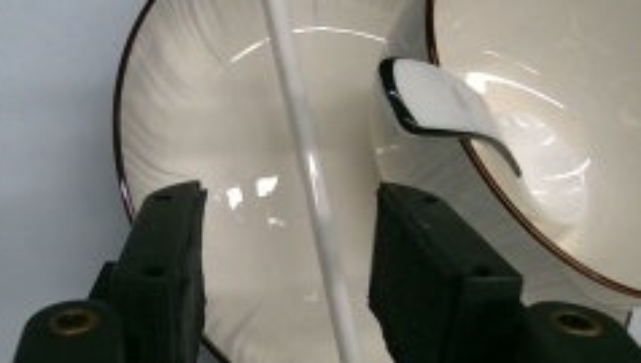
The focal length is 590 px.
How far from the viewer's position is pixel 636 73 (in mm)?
204

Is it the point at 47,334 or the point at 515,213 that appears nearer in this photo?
the point at 47,334

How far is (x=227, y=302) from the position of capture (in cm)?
16.5

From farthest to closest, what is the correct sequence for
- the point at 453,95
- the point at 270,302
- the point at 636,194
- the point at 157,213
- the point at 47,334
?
the point at 636,194 > the point at 270,302 > the point at 453,95 > the point at 157,213 > the point at 47,334

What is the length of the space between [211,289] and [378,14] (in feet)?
0.42

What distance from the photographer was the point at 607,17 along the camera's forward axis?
0.665 feet

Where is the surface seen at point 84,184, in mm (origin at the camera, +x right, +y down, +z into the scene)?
(-72, 1, 172)

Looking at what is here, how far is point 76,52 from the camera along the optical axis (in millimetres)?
189

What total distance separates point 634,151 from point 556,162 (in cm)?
2.3

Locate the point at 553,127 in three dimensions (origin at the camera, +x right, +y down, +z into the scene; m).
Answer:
(0.079, -0.018, 0.213)

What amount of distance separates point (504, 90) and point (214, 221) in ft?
0.36

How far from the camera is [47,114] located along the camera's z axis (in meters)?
0.18

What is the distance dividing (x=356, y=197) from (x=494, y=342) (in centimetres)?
13.3

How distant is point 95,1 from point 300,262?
115 mm

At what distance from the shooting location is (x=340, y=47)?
22.5cm

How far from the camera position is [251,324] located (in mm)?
165

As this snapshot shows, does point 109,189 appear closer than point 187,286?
No

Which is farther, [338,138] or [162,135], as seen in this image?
[338,138]

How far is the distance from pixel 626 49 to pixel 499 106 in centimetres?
4.1

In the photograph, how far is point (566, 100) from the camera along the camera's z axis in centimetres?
21.2

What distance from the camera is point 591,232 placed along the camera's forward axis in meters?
0.20

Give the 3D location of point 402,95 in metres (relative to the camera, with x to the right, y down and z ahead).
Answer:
(0.015, -0.016, 0.115)

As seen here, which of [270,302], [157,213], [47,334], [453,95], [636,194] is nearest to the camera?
[47,334]
